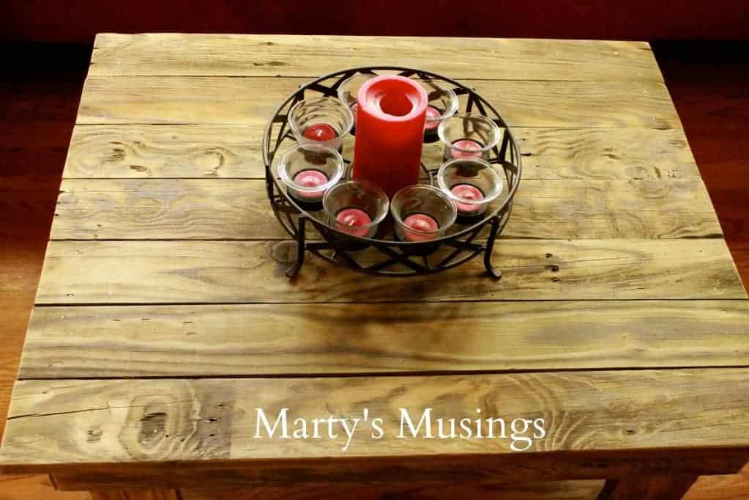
At full length, the red pillar candle at (389, 133) measures close to 0.14 metres.
End to end, the wood plank at (346, 287) spans about 0.84 metres.
The span of the red pillar candle at (389, 133) from edge to edge is 0.08 metres.
The estimated width of the glass votive cup at (321, 122) is 0.08 metres.
